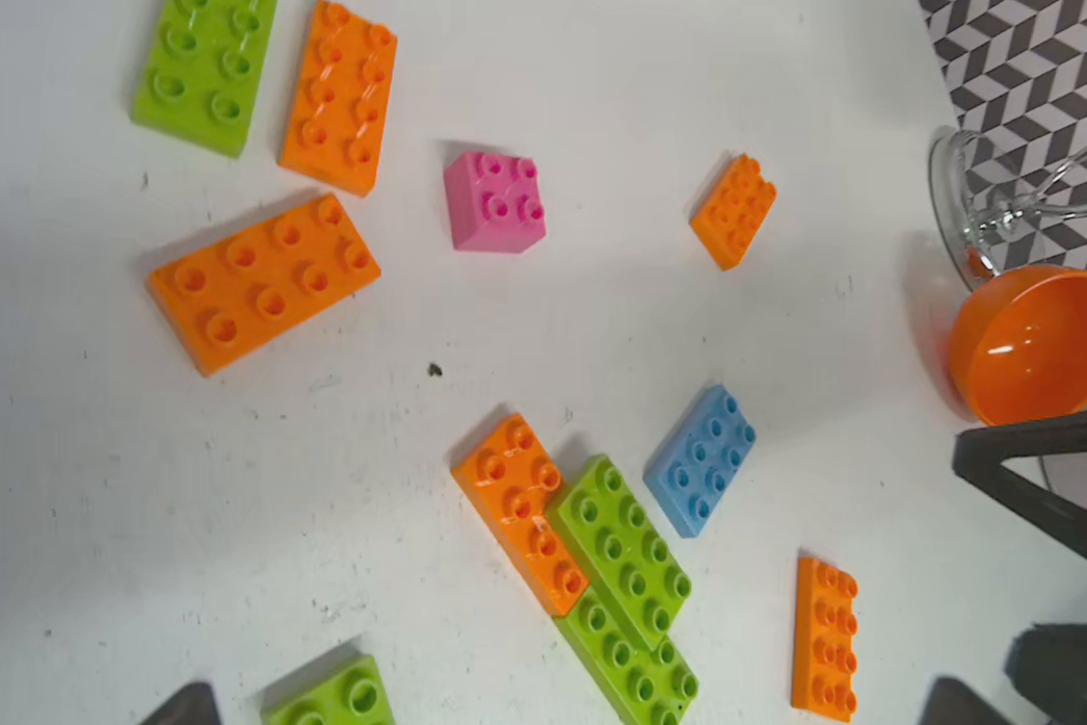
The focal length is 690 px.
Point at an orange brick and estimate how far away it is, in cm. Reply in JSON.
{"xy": [291, 265], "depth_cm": 22.5}
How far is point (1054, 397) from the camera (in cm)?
46.8
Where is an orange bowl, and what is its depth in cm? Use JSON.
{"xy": [1039, 330], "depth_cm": 46.7}
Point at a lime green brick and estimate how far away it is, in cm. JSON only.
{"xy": [208, 49], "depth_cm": 22.7}
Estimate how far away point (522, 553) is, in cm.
24.8
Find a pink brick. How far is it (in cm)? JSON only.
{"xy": [492, 183], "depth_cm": 27.0}
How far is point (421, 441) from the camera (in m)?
0.246
